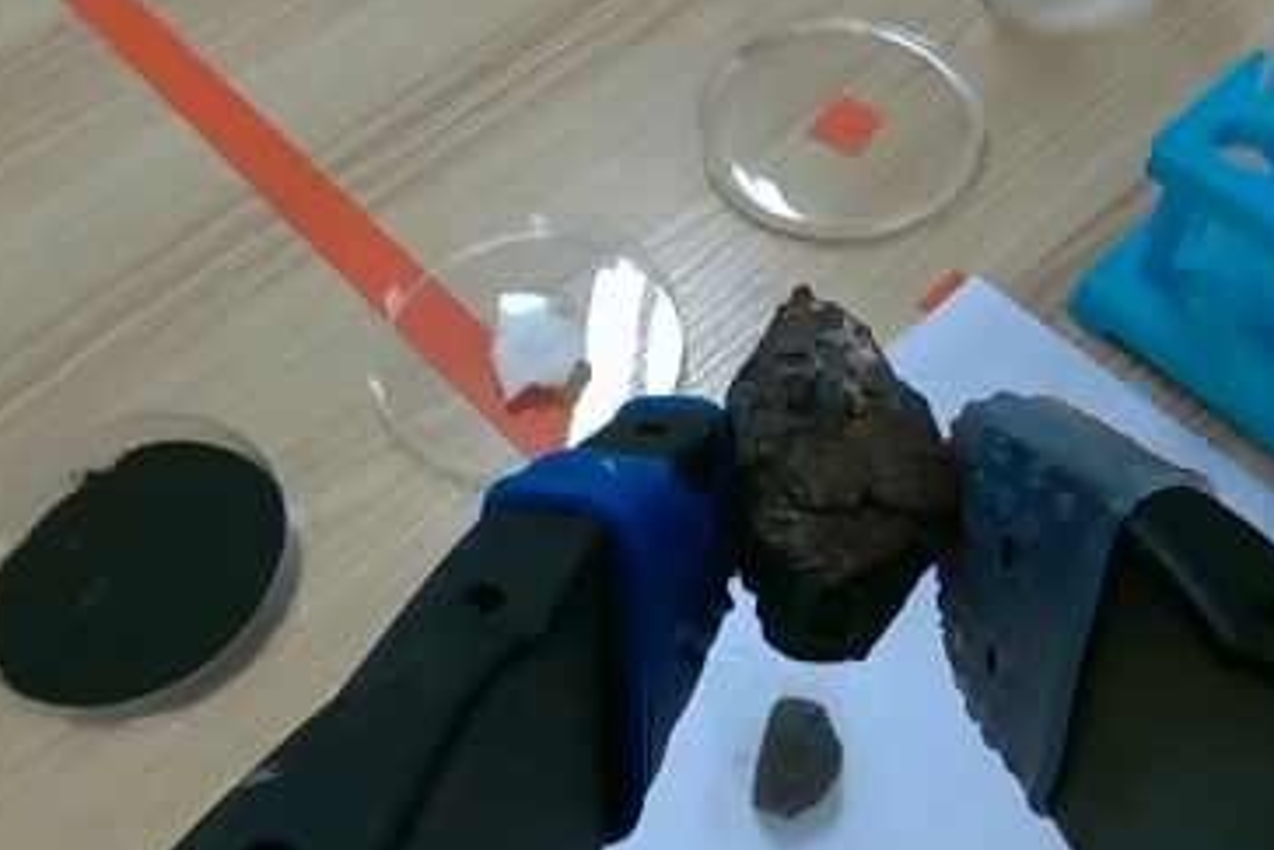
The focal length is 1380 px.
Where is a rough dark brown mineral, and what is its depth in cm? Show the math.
Pixel: (848, 480)
Edge pixels: (736, 478), (953, 467)
Size in pixels = sqrt((953 - 736)**2 + (478 - 467)**2) = 217 px
Physical size ~ 2.3 cm
Distance from the camera = focal length * physical size / size in pixels = 1380 * 2.3 / 217 = 14.6 cm
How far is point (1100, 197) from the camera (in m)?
0.423
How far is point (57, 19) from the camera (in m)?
0.487
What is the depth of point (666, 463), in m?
0.128
